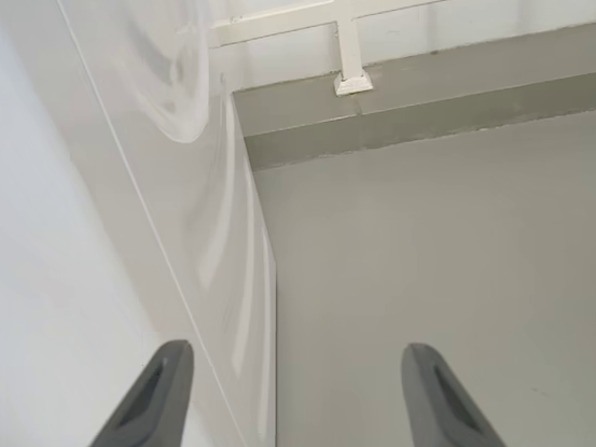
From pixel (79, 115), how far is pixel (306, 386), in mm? 415 mm
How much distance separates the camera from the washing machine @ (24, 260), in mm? 215 mm
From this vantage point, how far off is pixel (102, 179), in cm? 22 cm
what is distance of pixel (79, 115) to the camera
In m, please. 0.21 m
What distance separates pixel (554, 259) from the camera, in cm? 65 cm
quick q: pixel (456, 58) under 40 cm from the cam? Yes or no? no
